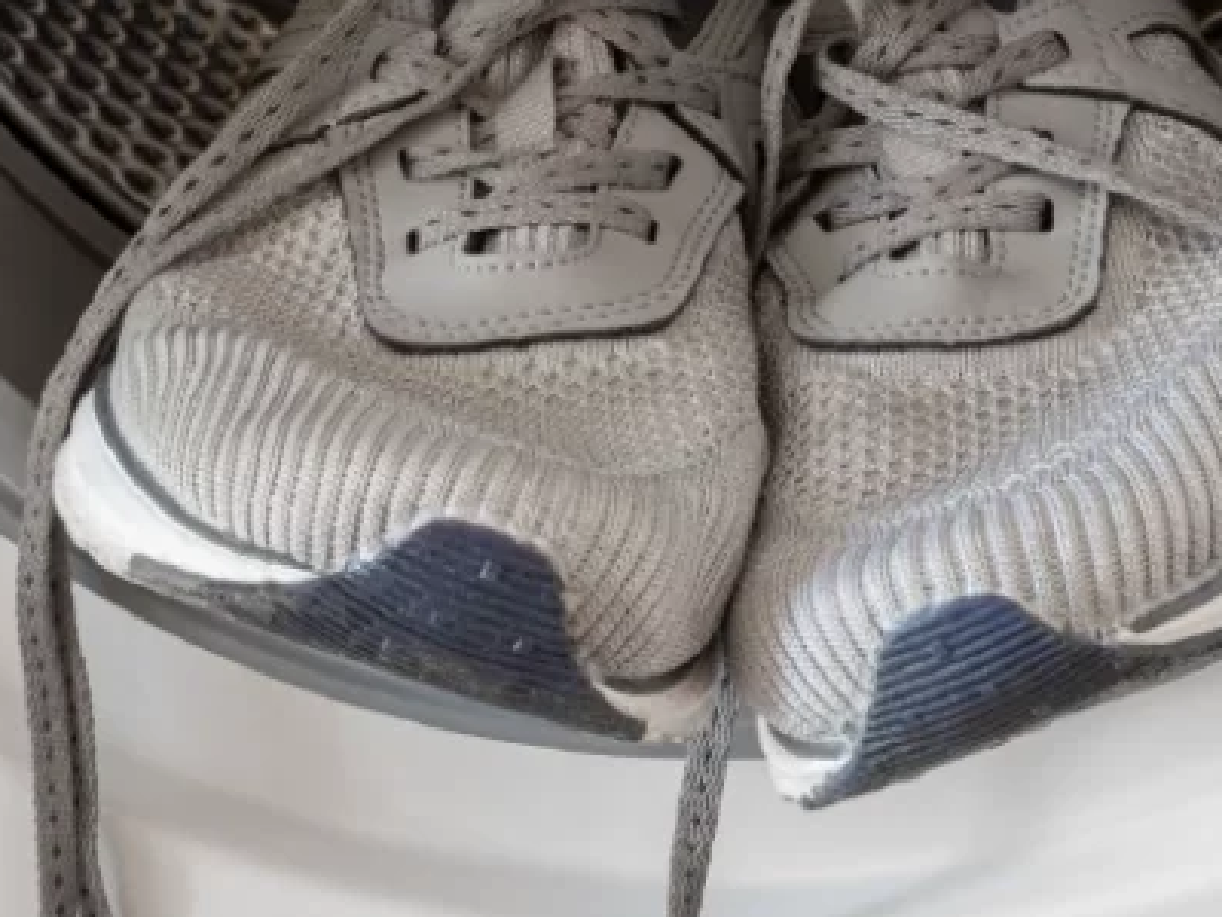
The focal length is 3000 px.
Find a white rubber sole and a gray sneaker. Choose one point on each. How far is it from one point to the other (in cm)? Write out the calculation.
White rubber sole: pixel (197, 554), depth ~ 47.8 cm
Gray sneaker: pixel (1031, 316), depth ~ 52.5 cm
Offset across the image ~ 14.2 cm
Depth offset = 52.5 - 47.8 = 4.7 cm
Straight-line distance = sqrt(offset across the image**2 + depth offset**2) = sqrt(14.2**2 + 4.7**2) = 15.0 cm
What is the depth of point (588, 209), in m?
0.534
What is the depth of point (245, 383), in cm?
48.5
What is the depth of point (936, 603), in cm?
45.8
